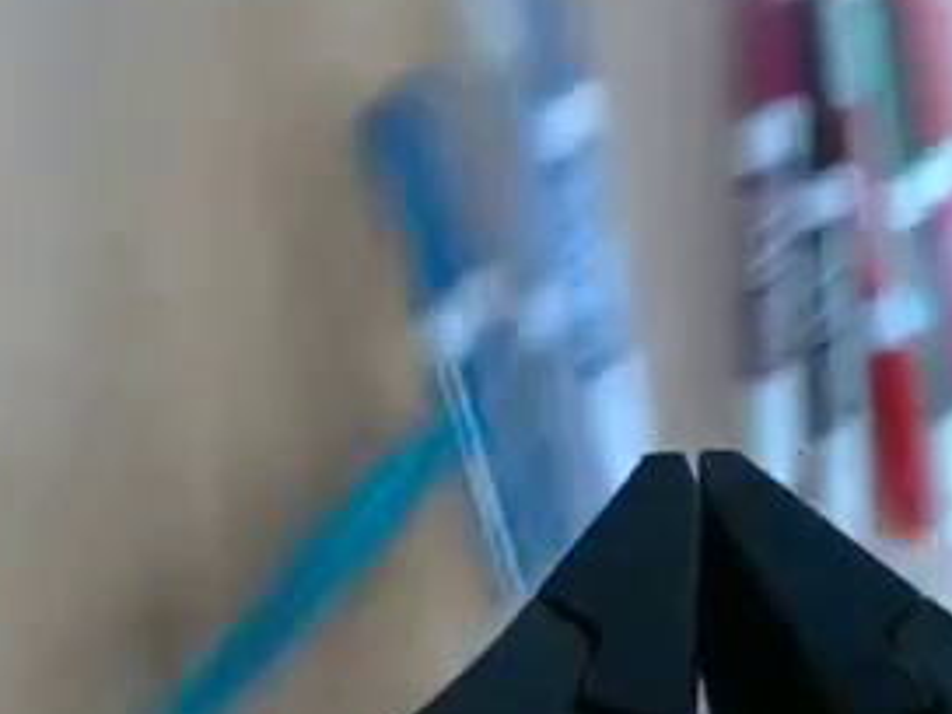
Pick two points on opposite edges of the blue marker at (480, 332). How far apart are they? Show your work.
Actual size ≈ 1.9 cm
Edge pixels: (424, 349), (512, 323)
Size in the image = √((512 - 424)² + (349 - 323)²) = 92 px
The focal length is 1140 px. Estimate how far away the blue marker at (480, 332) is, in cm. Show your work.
Distance from the camera = focal length × actual size / size in the image = 1140 × 1.9 / 92 = 23.5 cm
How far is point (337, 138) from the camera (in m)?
0.236
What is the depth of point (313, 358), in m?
0.229
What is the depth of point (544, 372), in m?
0.246
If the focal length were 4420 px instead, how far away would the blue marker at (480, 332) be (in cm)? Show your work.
Distance from the camera = focal length × actual size / size in the image = 4420 × 1.9 / 92 = 91.3 cm
